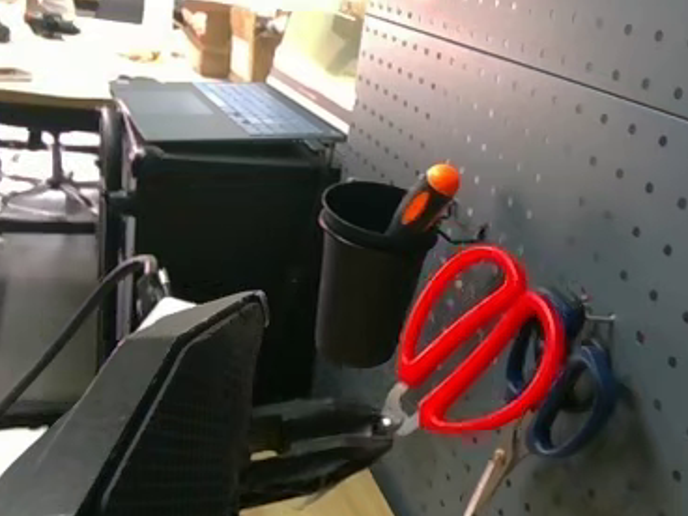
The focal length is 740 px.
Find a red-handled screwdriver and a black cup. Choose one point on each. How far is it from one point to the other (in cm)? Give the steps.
Red-handled screwdriver: at (427, 202), depth ≈ 44.6 cm
Black cup: at (369, 270), depth ≈ 47.9 cm
Difference across the image ≈ 5.7 cm
Depth difference = 47.9 - 44.6 = 3.3 cm
Distance = √(difference across the image² + depth difference²) = √(5.7² + 3.3²) = 6.6 cm
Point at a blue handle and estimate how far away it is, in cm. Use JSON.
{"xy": [593, 361], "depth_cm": 34.1}
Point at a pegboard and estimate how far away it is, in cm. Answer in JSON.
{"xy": [642, 195], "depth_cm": 36.5}
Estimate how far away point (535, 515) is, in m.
0.444
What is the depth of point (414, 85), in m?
0.616
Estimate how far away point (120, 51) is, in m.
1.677
